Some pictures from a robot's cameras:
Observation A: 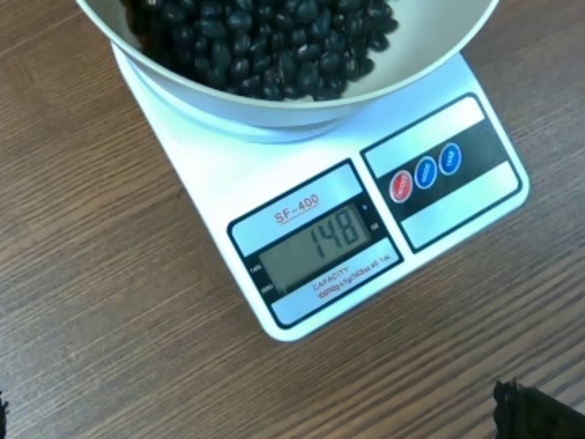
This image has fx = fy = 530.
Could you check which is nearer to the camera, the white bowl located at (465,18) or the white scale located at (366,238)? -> Should be the white bowl.
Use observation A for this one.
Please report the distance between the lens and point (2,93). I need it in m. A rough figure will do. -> 0.26 m.
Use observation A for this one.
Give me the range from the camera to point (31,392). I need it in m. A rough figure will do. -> Maybe 0.24 m.
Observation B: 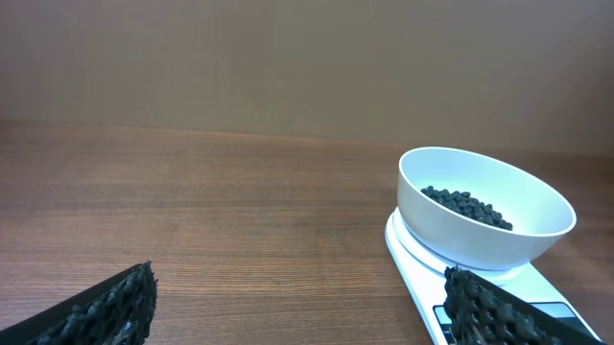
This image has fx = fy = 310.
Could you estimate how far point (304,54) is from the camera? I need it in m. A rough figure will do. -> Roughly 0.55 m from the viewpoint.
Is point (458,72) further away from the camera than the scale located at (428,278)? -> yep
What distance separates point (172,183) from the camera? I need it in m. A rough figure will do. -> Its depth is about 0.43 m.
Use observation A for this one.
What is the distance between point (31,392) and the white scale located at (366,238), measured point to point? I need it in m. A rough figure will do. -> That's roughly 0.17 m.
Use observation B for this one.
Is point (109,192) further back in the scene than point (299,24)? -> nope
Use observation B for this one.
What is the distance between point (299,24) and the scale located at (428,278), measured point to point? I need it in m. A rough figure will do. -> Around 0.44 m, point to point.
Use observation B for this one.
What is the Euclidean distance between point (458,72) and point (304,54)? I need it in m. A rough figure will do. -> They're about 0.30 m apart.
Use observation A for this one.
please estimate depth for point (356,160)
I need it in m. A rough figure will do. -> 0.25 m or so.
